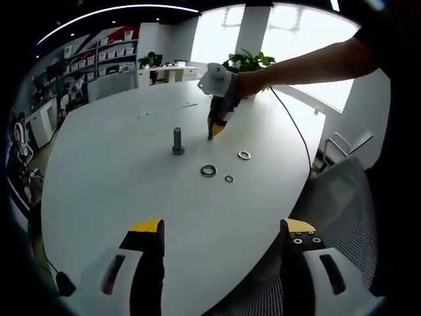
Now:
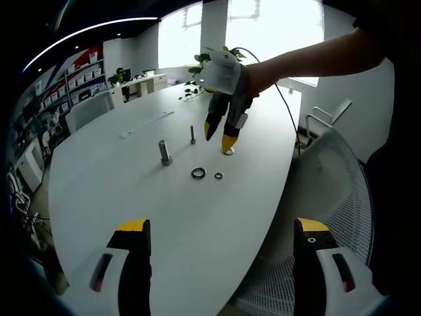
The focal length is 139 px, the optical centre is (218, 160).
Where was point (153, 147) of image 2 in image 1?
[168, 134]
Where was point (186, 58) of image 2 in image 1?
[220, 56]
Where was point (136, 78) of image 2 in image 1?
[166, 65]
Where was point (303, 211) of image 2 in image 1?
hidden
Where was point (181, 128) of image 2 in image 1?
[200, 122]
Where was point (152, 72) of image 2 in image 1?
[183, 63]
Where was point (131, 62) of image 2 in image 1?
[165, 49]
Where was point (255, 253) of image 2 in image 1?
[247, 270]
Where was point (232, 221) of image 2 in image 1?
[232, 230]
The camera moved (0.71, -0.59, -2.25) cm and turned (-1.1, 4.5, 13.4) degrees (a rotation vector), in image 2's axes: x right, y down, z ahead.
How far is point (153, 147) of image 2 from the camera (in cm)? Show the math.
Match in image 1: (168, 134)
Lens distortion: too large to triangulate
Estimated depth ~ 41.9 cm
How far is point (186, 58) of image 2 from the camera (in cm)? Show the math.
Match in image 1: (220, 56)
Lens distortion: too large to triangulate
Estimated depth ~ 287.1 cm
